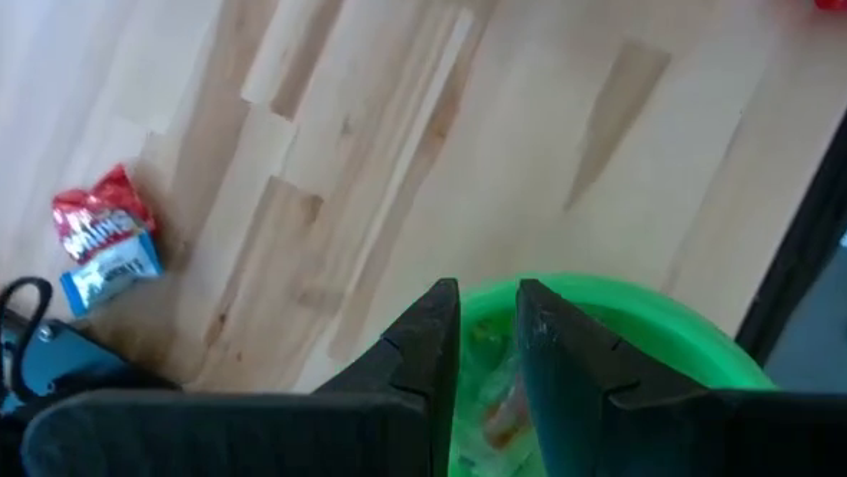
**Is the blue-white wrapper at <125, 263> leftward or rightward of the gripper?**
left

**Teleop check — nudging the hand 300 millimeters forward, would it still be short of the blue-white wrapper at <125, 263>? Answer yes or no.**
no

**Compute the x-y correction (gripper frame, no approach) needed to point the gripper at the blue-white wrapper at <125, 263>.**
232 millimeters to the left, 79 millimeters down

